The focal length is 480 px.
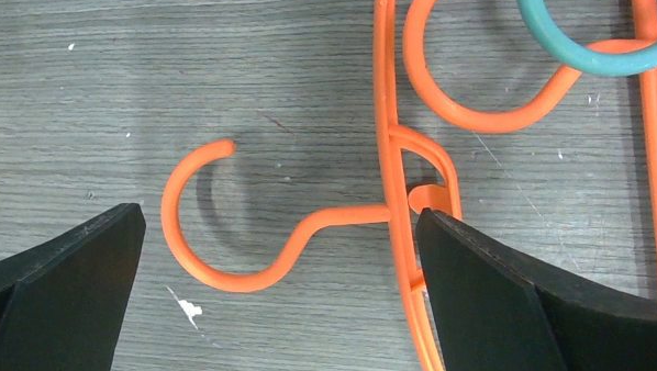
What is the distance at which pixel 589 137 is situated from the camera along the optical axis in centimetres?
18.4

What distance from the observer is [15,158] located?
0.21 metres

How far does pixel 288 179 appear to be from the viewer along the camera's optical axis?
19.8 centimetres

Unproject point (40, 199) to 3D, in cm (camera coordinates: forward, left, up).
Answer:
(21.0, 13.5, -0.7)

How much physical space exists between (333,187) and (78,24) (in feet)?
0.43

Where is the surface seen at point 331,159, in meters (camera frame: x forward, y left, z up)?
(0.194, -0.001, 0.011)

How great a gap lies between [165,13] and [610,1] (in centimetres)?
16.8

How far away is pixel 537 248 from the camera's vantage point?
0.636 feet

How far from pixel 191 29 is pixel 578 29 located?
0.482 feet

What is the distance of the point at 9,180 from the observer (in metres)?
0.21

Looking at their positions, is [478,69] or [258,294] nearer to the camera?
[478,69]

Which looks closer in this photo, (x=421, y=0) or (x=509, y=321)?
(x=509, y=321)

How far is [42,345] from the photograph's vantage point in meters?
0.09

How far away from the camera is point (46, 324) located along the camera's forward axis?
0.09 meters

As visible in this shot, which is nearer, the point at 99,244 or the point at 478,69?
the point at 99,244

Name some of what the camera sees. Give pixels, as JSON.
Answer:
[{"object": "orange hanger", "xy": [245, 285]}]

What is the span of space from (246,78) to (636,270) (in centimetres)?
16.8

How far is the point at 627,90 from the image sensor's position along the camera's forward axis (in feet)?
0.59
